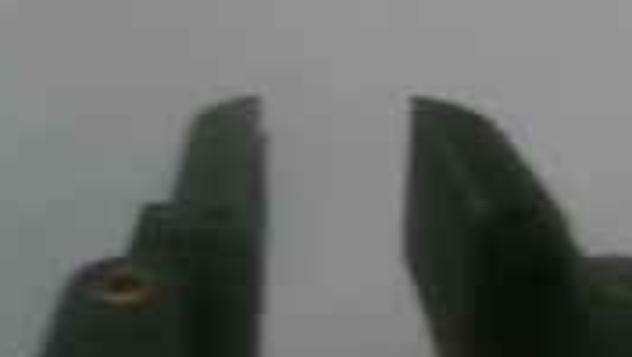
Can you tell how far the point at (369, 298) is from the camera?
7.0 in

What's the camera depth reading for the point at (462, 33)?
8.4 in

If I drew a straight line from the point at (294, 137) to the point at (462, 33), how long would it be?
2.3 in

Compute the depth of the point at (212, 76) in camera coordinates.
7.8 in

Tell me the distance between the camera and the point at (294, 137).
7.6 in

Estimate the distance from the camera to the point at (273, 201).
7.2 in

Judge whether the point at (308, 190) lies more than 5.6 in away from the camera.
yes

